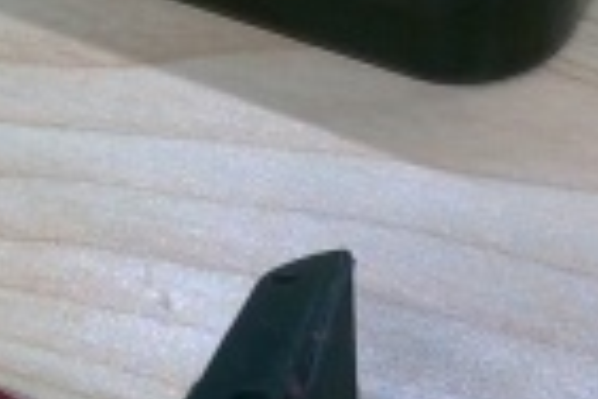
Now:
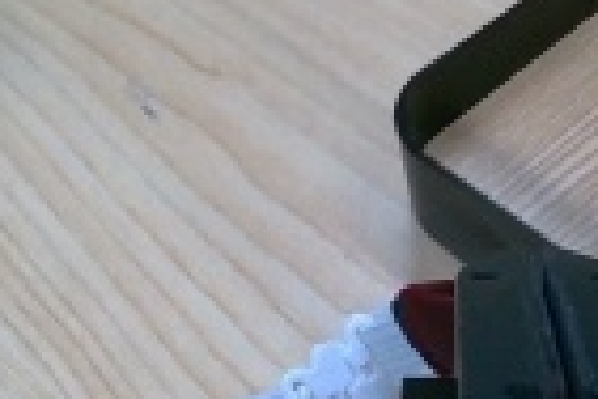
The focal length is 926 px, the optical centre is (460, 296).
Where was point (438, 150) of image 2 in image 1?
out of view
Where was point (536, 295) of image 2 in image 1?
on the gripper
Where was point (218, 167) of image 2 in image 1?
out of view
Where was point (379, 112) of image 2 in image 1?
out of view
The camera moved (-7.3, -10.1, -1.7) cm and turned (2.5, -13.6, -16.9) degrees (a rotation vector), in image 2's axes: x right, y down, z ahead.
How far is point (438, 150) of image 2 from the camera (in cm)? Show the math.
Same point in image 1: out of view, so can't triangulate
Depth ~ 22.1 cm
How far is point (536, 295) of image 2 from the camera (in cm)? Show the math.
Same point in image 1: it moves with the camera, so can't triangulate
Depth ~ 10.4 cm
